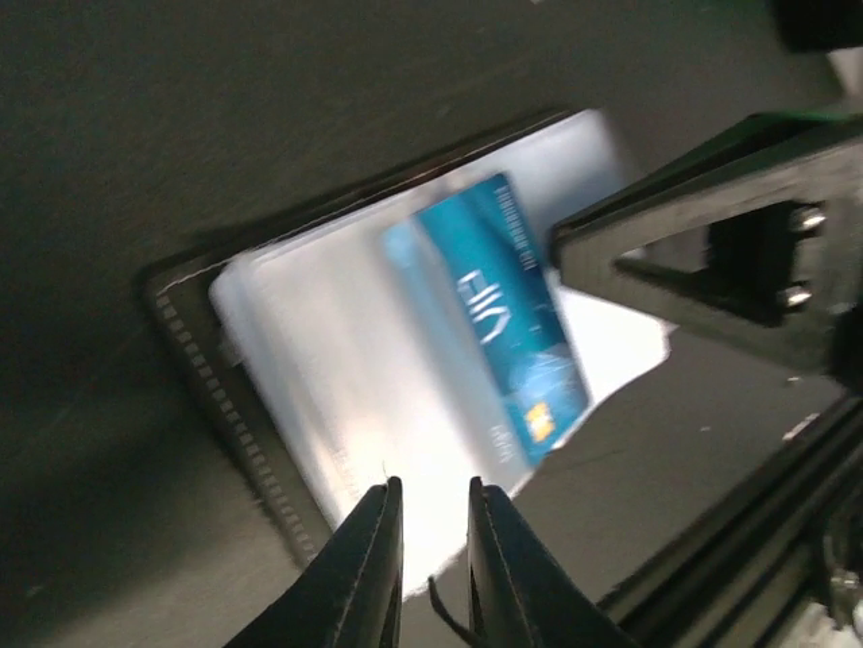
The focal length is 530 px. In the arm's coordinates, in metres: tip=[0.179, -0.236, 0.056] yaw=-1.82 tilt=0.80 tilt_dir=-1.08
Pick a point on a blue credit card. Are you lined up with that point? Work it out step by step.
Blue credit card: at (480, 235)
Spot straight below the gripper: (343, 475)
Gap right in the picture ≈ 0.042 m
Gap up in the picture ≈ 0.063 m
Picture right, in the arm's axes = (cos(yaw), sin(yaw)) = (cos(-1.82), sin(-1.82)) = (-0.247, -0.969)
Picture up, in the arm's axes = (-sin(yaw), cos(yaw)) = (0.969, -0.247)
Move = gap right · picture right + gap up · picture up = 0.042 · (-0.247, -0.969) + 0.063 · (0.969, -0.247) = (0.051, -0.056) m
New position = tip + move = (0.179, -0.236) + (0.051, -0.056) = (0.230, -0.292) m
Length of the move = √(0.051² + (-0.056)²) = 0.076 m
Lined up (within 0.02 m)? 0.076 ≥ 0.02, so no
